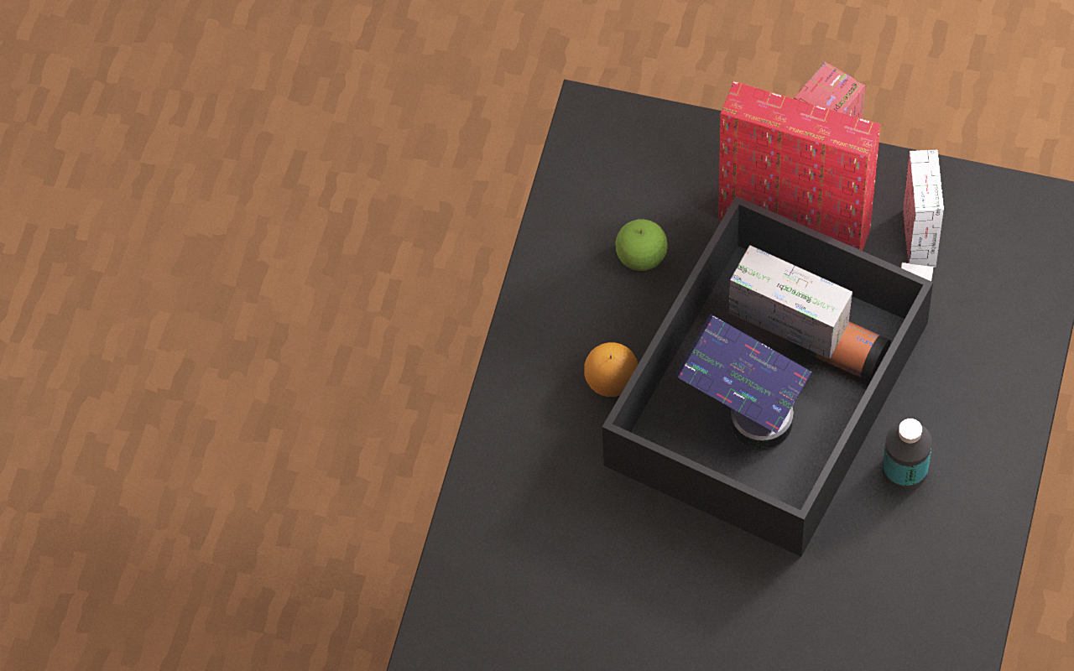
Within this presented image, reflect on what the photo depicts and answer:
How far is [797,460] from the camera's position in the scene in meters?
4.69

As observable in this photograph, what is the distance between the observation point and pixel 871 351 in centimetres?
469.0

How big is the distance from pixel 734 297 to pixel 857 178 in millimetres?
233

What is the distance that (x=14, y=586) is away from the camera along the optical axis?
5.50 m

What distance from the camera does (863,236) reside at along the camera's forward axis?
4.80 metres

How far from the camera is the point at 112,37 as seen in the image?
5.98 metres

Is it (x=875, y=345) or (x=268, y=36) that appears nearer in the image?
(x=875, y=345)

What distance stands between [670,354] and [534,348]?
193 millimetres

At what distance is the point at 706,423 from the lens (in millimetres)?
4718

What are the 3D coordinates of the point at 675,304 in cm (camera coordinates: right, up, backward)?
(18.9, 4.3, -467.4)

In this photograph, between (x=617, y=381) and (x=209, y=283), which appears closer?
(x=617, y=381)

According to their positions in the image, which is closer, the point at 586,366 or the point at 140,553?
the point at 586,366

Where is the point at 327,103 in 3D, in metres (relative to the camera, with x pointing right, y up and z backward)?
(-0.360, 0.399, -5.903)

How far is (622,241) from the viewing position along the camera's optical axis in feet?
15.73

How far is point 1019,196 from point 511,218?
1167 millimetres

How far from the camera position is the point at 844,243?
4.71m

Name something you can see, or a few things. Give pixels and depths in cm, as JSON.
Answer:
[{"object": "box", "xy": [799, 162], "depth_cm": 465.3}]

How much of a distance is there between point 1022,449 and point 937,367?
0.17 metres
